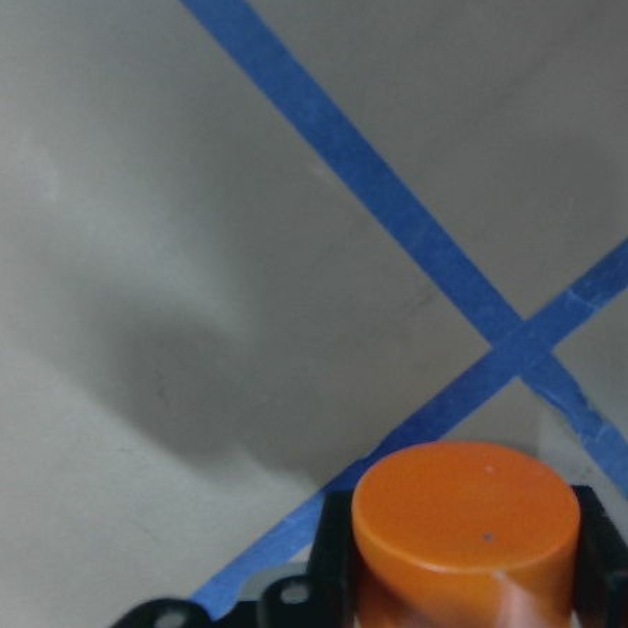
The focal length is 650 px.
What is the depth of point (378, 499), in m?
0.141
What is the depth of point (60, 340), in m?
0.160
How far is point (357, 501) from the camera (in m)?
0.140
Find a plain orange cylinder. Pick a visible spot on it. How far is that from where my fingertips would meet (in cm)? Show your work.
Where the fingertips would meet: at (456, 525), depth: about 16.0 cm
Plain orange cylinder: at (466, 525), depth: about 13.4 cm
Ahead = object depth - fingertip depth = 13.4 - 16.0 = -2.6 cm
Right of the fingertips: about 0.0 cm
Down from the fingertips: about -1.0 cm
Distance = sqrt(ahead^2 + right^2 + down^2) = sqrt((-2.6)^2 + 0.0^2 + (-1.0)^2) = 2.8 cm
